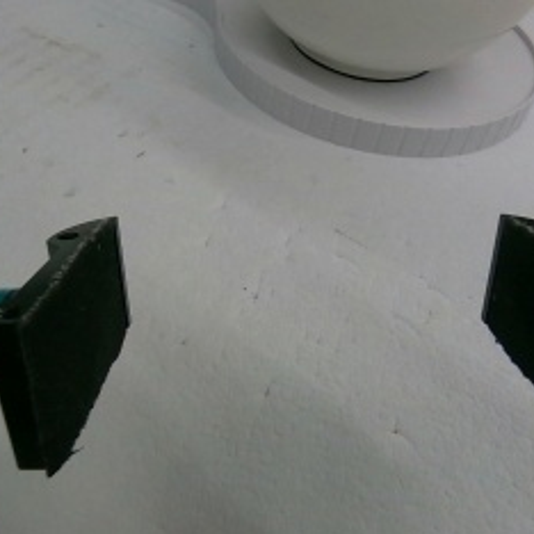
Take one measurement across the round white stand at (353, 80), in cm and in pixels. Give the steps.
Physical size: about 14.5 cm
Edges: (222, 67), (533, 99)
Size in the image = sqrt((533 - 222)^2 + (99 - 67)^2) = 313 px
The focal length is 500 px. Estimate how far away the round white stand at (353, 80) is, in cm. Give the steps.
Distance from the camera = focal length * physical size / size in the image = 500 * 14.5 / 313 = 23.2 cm
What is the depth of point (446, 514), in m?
0.124
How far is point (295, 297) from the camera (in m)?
0.161
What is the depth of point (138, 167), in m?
0.192
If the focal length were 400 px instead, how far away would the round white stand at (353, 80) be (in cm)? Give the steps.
Distance from the camera = focal length * physical size / size in the image = 400 * 14.5 / 313 = 18.5 cm
